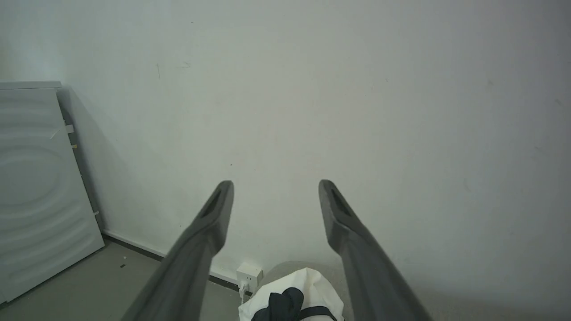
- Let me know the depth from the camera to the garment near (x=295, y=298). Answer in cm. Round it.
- About 33 centimetres.
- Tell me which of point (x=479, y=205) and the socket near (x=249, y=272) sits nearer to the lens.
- Point (x=479, y=205).
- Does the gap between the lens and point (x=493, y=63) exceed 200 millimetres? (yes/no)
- Yes.
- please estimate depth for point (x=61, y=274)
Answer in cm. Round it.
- About 104 centimetres.
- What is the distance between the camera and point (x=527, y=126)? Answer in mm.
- About 407 millimetres.
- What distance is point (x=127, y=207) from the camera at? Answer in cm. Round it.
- About 108 centimetres.
